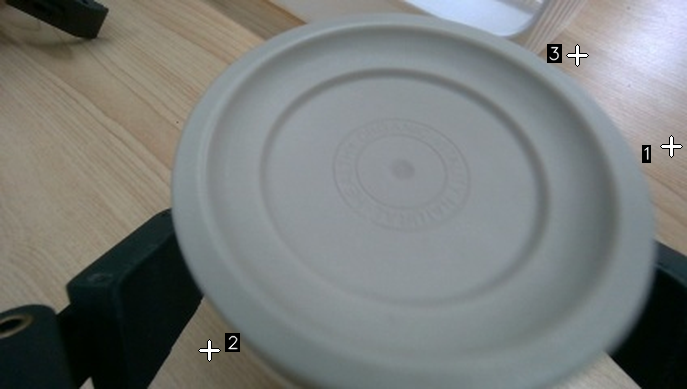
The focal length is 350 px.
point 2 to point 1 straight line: 23.2 cm
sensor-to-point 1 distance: 17.6 cm
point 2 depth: 12.2 cm
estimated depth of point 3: 21.3 cm
